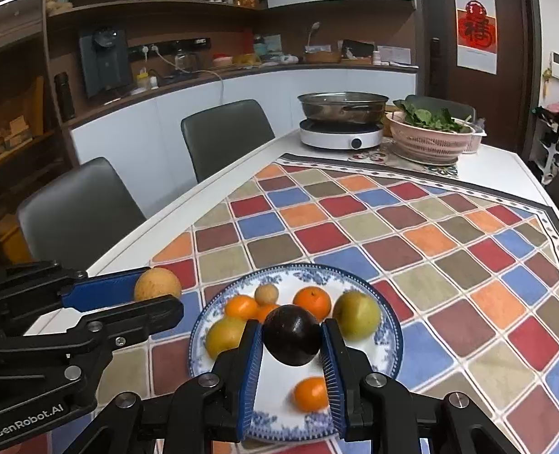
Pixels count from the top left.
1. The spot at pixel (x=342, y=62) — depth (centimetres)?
169.3
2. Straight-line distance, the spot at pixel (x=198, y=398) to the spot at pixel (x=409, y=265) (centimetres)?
34.3
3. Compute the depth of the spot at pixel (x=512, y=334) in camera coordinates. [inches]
8.8
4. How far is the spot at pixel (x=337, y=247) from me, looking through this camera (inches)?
15.6
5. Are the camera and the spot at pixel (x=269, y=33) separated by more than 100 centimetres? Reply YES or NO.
YES
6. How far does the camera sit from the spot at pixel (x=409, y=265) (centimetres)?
34.6
